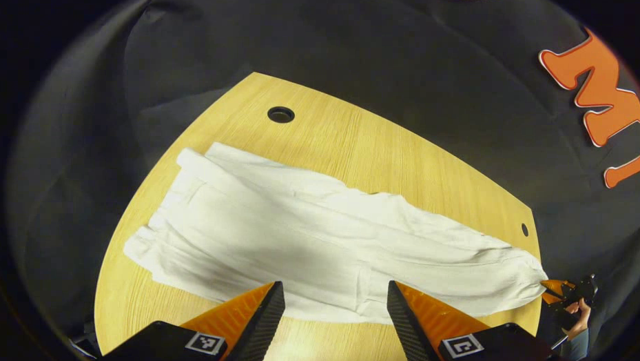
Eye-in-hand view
**Question:** How far is the surface at (415, 43) from where the picture was taken? Measure in centimetres. Leave out the unit.
**Answer:** 31.0

**Question:** Estimate how far the surface at (207, 261) lies from the surface at (185, 280) in the physical scene. Measure in centimetres. Leave out the unit.
**Answer:** 4.2

**Question:** So how far is the surface at (231, 217) from the surface at (368, 58)? Measure in centimetres. Leave out the unit.
**Answer:** 41.5

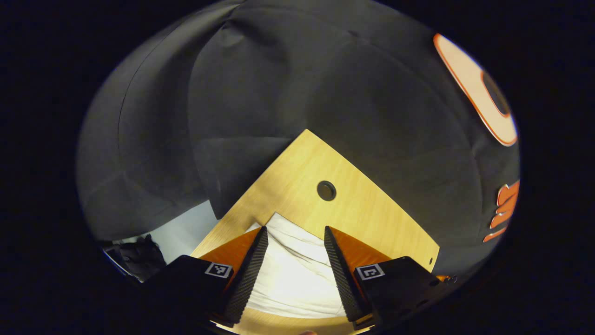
**Question:** How far is the surface at (232, 257) from where the picture was taken? Measure in centimetres. Leave out the unit.
**Answer:** 8.1

**Question:** Estimate how far the surface at (317, 253) lies from the surface at (324, 105) in the physical scene. Measure in centimetres. Leave out the unit.
**Answer:** 37.1

**Question:** So how far is the surface at (232, 257) from the surface at (205, 131)? Measure in centimetres. Leave out the unit.
**Answer:** 35.9

